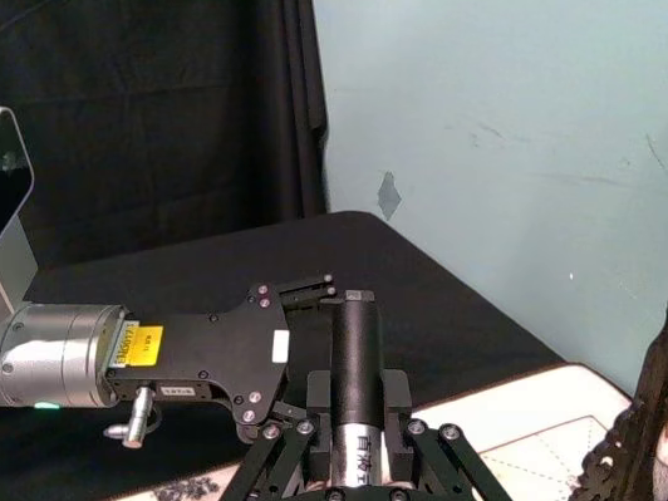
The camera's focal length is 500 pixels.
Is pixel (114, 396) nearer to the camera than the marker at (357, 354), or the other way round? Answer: The marker at (357, 354).
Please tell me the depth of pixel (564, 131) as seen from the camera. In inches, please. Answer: 15.7 inches.
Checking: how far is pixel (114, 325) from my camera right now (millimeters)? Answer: 272 millimeters.
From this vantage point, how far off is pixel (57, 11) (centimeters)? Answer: 65.6 centimeters.
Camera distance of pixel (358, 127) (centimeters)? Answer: 76.0 centimeters.
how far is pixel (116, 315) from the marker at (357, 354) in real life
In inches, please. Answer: 6.7 inches.
